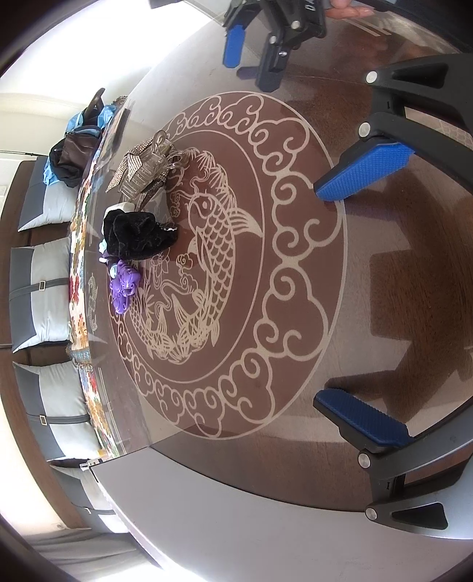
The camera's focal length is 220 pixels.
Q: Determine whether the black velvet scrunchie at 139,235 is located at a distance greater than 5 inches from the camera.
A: Yes
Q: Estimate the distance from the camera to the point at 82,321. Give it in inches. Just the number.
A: 25.9
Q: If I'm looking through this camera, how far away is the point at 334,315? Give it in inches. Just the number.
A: 4.4
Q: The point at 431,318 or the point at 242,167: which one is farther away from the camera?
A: point at 242,167
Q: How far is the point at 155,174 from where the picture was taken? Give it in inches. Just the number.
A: 6.6
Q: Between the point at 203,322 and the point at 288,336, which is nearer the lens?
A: point at 288,336
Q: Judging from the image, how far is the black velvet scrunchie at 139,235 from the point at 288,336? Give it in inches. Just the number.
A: 5.4
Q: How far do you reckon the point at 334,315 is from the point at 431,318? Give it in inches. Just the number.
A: 2.1
